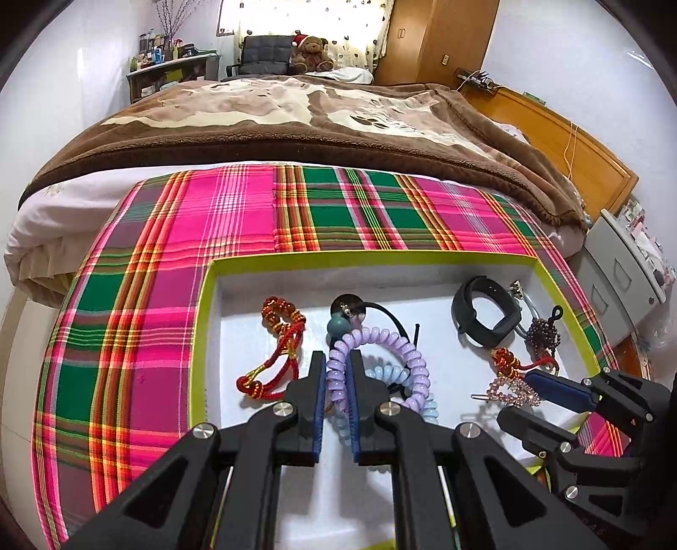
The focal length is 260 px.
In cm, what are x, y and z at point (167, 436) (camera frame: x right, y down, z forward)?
(-8.5, 7.5, 9.7)

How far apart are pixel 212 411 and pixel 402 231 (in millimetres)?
208

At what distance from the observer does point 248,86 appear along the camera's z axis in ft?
2.918

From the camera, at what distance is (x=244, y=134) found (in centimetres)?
34.9

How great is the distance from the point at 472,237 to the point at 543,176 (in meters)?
0.766

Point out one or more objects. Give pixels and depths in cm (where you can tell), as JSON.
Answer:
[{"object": "red cord bracelet", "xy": [288, 340]}, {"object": "bed", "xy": [296, 110], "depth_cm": 64.6}, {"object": "clip", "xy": [514, 391], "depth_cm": 13.0}, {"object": "purple spiral hair tie", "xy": [385, 341]}]

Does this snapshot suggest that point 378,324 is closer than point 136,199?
Yes

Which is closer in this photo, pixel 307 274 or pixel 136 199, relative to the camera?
pixel 307 274

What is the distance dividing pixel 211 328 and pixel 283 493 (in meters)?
0.091

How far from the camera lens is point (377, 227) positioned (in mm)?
227

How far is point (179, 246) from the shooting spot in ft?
0.581

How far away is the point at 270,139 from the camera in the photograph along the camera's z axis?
1.169ft

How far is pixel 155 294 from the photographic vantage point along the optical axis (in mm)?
147

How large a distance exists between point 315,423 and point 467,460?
47 mm

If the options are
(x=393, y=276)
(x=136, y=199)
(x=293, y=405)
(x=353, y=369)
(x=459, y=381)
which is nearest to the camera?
(x=293, y=405)

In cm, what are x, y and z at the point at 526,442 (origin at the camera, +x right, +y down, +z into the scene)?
(10.4, 8.2, 9.4)

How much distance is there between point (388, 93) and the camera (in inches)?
49.62

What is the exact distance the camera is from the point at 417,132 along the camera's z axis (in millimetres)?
753
